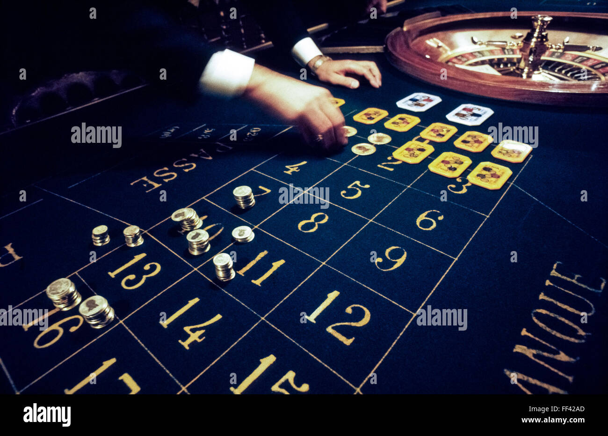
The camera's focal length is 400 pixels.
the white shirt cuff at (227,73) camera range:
585 millimetres.
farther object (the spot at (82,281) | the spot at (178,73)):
The spot at (178,73).
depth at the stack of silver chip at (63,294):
403 millimetres.
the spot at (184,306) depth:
398 millimetres.
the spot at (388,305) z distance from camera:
385 millimetres.
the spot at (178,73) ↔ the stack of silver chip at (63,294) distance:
342 millimetres.
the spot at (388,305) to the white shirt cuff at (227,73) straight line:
406 millimetres.
